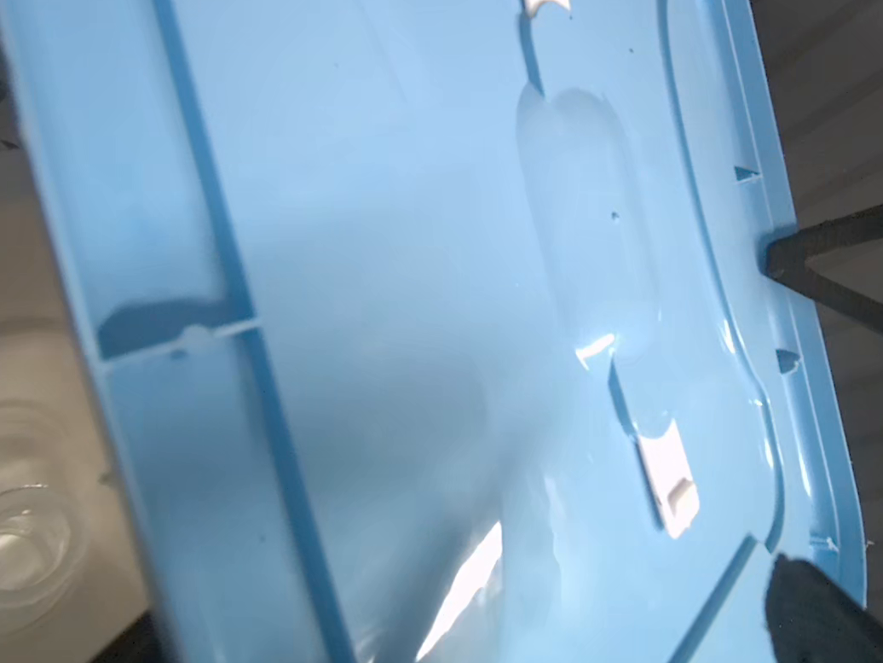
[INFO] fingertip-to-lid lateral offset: 6 millimeters to the left
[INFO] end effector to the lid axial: 33 millimeters
